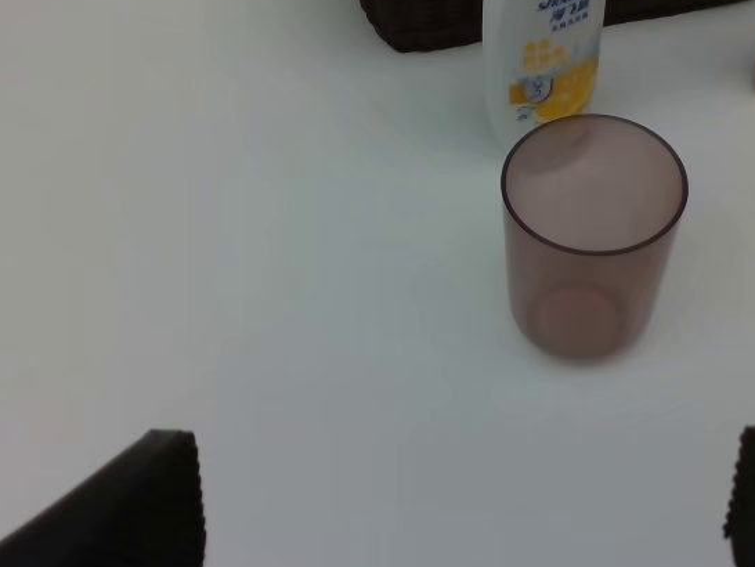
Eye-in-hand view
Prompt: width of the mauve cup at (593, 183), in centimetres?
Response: 6.6 centimetres

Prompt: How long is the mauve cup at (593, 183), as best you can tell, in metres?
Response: 0.108 metres

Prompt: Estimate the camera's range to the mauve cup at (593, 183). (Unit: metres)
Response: 0.361 metres

